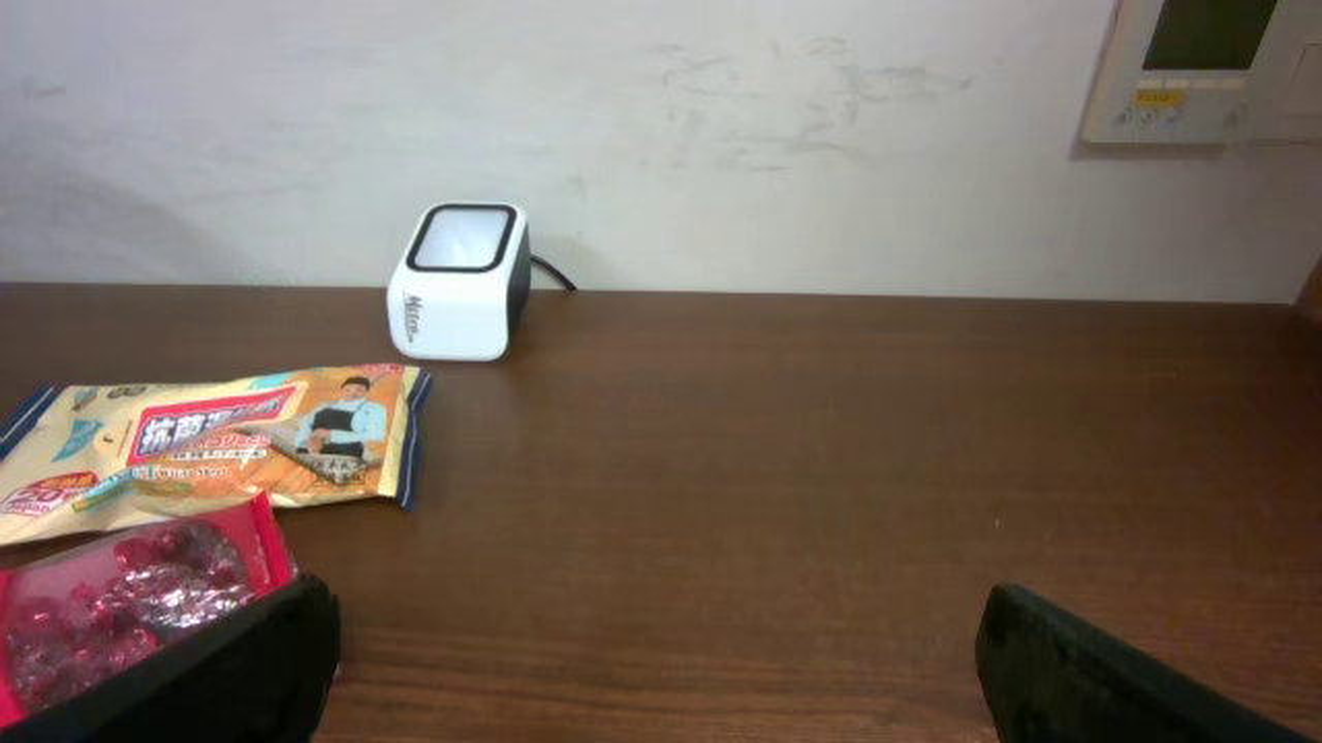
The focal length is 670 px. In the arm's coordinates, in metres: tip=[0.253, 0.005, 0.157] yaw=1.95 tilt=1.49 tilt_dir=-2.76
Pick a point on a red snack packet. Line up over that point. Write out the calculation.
Red snack packet: at (104, 601)
Spot straight below the gripper: below the image
Error right in the image ≈ -0.211 m
Error up in the image ≈ 0.110 m
Image right, in the arm's axes = (cos(yaw), sin(yaw)) = (cos(1.95), sin(1.95)) = (-0.370, 0.929)
Image up, in the arm's axes = (-sin(yaw), cos(yaw)) = (-0.929, -0.370)
Move = error right · image right + error up · image up = -0.211 · (-0.370, 0.929) + 0.110 · (-0.929, -0.370) = (-0.024, -0.237) m
Target = tip + move = (0.253, 0.005) + (-0.024, -0.237) = (0.229, -0.232) m
Distance to move = √((-0.024)² + (-0.237)²) = 0.238 m
Lined up already (within 0.02 m)? 0.238 ≥ 0.02, so no
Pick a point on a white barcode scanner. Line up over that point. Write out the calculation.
White barcode scanner: at (461, 281)
Spot straight below the gripper: below the image
Error right in the image ≈ -0.146 m
Error up in the image ≈ 0.391 m
Image right, in the arm's axes = (cos(yaw), sin(yaw)) = (cos(1.95), sin(1.95)) = (-0.370, 0.929)
Image up, in the arm's axes = (-sin(yaw), cos(yaw)) = (-0.929, -0.370)
Move = error right · image right + error up · image up = -0.146 · (-0.370, 0.929) + 0.391 · (-0.929, -0.370) = (-0.309, -0.280) m
Target = tip + move = (0.253, 0.005) + (-0.309, -0.280) = (-0.056, -0.275) m
Distance to move = √((-0.309)² + (-0.280)²) = 0.417 m
Lined up already (within 0.02 m)? 0.417 ≥ 0.02, so no
